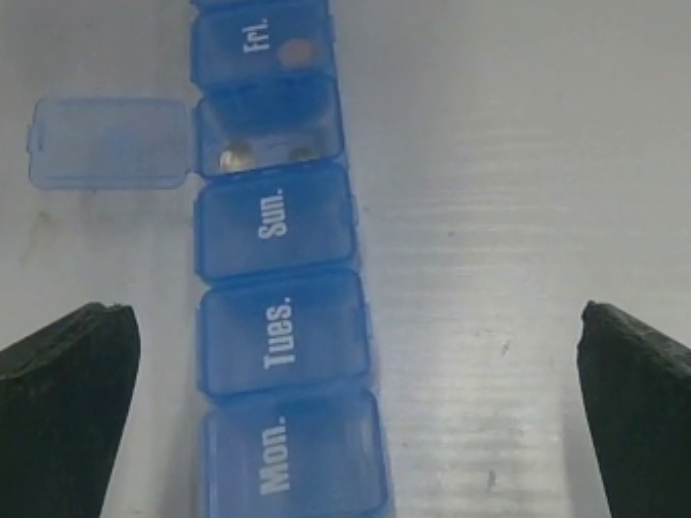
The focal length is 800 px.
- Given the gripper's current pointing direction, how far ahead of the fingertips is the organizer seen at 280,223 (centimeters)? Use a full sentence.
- Moving straight along its axis, the tool tip reaches the level of the organizer seen at 280,223 after 4.1 centimeters.
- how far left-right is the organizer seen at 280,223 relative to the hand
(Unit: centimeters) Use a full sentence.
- Centering the tool tip on the organizer seen at 280,223 calls for a sideways translation of 1.8 centimeters left.
